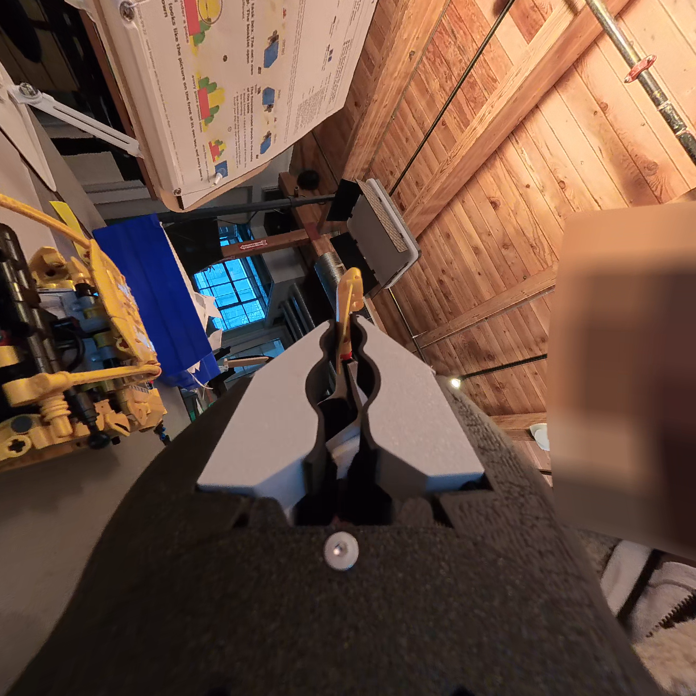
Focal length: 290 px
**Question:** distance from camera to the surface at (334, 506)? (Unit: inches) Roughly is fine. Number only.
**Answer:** 7

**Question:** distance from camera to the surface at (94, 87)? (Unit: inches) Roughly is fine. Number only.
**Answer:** 57

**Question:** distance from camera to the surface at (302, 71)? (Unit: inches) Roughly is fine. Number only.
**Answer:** 18

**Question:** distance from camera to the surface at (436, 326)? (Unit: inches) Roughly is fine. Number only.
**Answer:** 152

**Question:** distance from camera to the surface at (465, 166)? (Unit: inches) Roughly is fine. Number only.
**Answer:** 100

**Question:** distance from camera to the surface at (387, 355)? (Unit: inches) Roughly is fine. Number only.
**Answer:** 4

